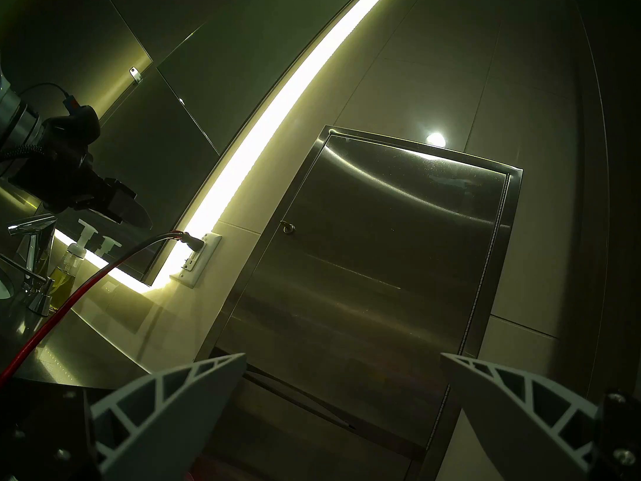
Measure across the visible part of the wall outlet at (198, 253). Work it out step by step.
Actual size ≈ 12.0 cm
Edges: (181, 283), (211, 232)
Apparent size = sqrt((211 - 181)^2 + (283 - 232)^2) = 59 px
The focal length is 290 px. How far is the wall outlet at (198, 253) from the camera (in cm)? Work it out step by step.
Depth = focal length * actual size / apparent size = 290 * 12.0 / 59 = 59.0 cm
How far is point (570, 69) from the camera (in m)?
0.612
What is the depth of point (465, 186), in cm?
52.7
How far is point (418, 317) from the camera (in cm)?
45.8
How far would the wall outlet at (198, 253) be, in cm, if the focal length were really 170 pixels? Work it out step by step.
Depth = focal length * actual size / apparent size = 170 * 12.0 / 59 = 34.6 cm
